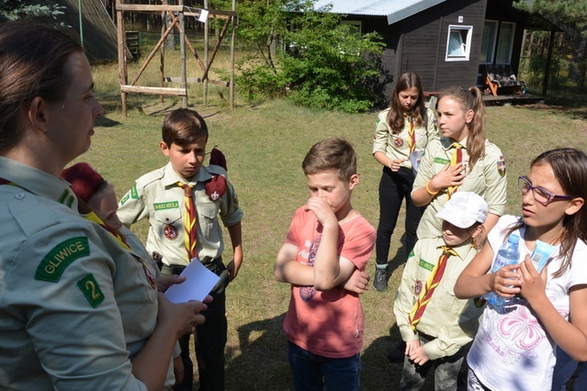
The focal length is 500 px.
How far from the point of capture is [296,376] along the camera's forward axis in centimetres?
251

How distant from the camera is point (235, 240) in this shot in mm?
3212

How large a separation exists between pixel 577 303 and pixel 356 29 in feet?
45.8

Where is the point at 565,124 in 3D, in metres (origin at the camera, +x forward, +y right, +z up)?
(13.41, 7.40, 1.94)

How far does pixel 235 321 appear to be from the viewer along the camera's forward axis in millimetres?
4271

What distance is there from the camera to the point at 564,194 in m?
2.07

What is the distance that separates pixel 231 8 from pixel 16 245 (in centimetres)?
1500

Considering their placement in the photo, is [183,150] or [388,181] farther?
[388,181]

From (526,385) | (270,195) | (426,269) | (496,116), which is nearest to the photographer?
(526,385)

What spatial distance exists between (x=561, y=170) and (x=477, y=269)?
0.57 m

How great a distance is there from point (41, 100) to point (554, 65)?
23722 mm

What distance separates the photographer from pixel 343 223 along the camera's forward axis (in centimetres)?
239

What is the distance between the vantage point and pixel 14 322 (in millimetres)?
1080

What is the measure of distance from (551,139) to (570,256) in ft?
36.0

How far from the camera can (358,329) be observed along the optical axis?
240cm

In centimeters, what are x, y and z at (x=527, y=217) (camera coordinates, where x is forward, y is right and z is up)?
(211, 100, -10)

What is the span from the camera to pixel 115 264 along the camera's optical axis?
4.13 feet

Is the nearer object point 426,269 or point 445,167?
point 426,269

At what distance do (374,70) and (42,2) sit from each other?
35.6ft

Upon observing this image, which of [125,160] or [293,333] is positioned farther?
[125,160]

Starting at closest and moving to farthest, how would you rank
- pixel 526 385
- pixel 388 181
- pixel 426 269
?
pixel 526 385
pixel 426 269
pixel 388 181

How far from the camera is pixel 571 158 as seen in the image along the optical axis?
207 centimetres

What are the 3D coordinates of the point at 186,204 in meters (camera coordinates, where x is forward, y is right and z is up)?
(2.85, -0.60, -0.05)
